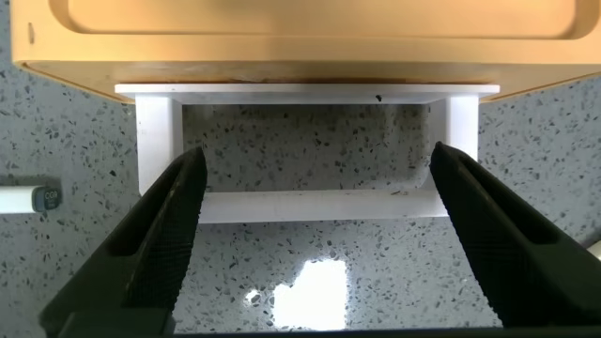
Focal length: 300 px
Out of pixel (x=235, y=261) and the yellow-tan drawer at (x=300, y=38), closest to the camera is the yellow-tan drawer at (x=300, y=38).
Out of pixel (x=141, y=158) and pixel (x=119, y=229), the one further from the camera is pixel (x=141, y=158).
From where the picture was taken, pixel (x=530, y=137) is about eighteen centimetres away.
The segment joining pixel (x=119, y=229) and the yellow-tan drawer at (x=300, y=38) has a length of seven centimetres.
